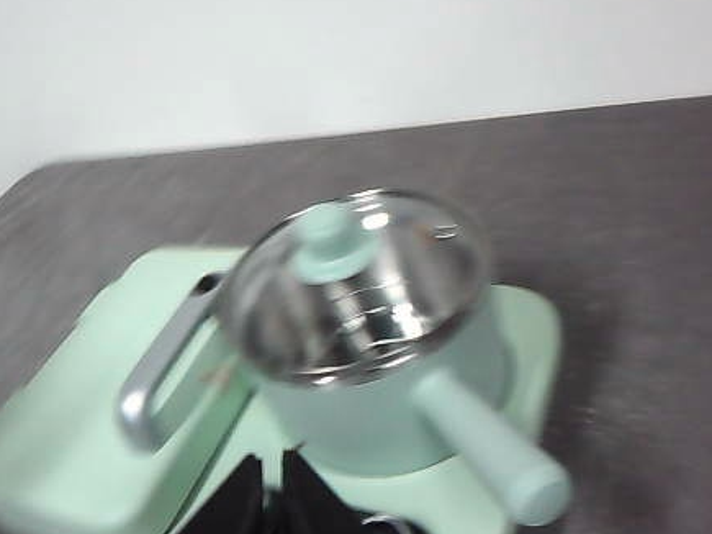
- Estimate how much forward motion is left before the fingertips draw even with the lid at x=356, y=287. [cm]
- About 28.5 centimeters, forward only.
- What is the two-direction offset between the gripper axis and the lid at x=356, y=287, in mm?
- Shift 49 millimeters to the right and 71 millimeters down.
